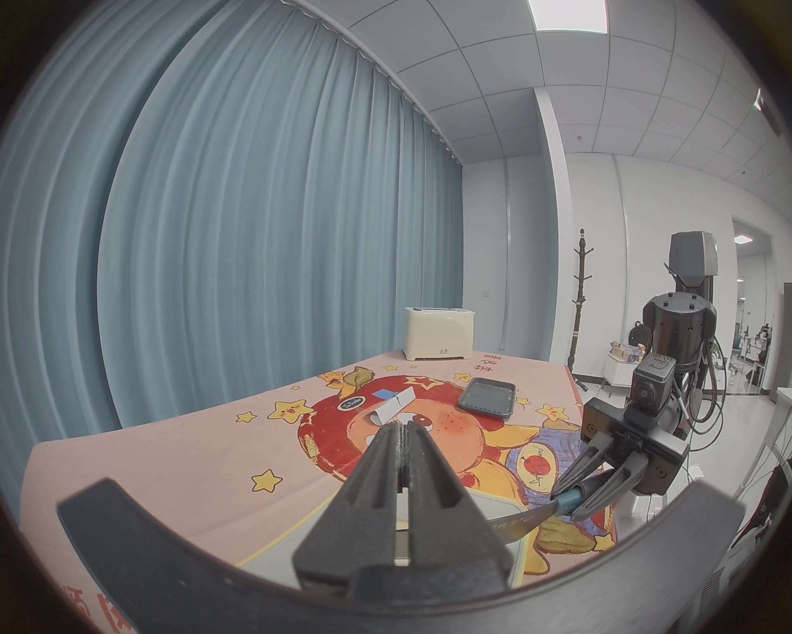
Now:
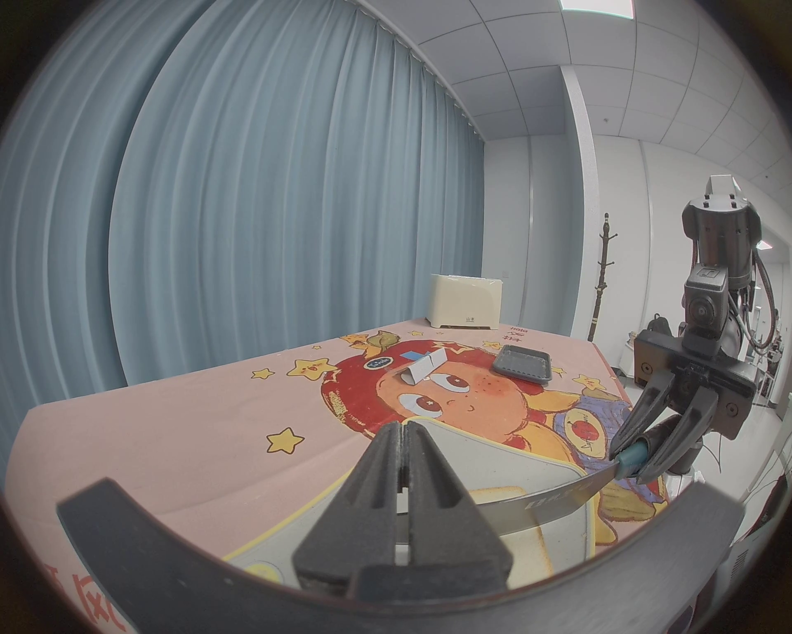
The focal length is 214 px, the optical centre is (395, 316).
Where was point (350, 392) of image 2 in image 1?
[323, 434]
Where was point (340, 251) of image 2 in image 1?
[321, 282]
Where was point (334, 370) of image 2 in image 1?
[310, 413]
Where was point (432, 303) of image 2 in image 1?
[407, 337]
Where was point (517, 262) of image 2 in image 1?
[497, 281]
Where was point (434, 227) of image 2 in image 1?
[413, 253]
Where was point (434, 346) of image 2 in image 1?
[406, 382]
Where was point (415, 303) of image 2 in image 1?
[396, 330]
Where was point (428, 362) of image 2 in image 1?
[396, 403]
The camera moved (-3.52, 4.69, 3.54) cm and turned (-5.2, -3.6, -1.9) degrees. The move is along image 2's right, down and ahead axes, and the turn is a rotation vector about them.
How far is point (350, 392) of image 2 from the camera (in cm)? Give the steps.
In image 1: (323, 434)
Lens distortion: too large to triangulate
Depth by eye ≈ 27.9 cm
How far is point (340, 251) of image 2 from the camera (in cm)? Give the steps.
In image 1: (321, 282)
Lens distortion: small
Without the rotation = (321, 282) rotated by (5.2, 3.6, 1.9) degrees = (336, 260)
Disparity in y = 260 − 251 = 9 px, too small to triangulate
Depth by eye ≈ 105.7 cm
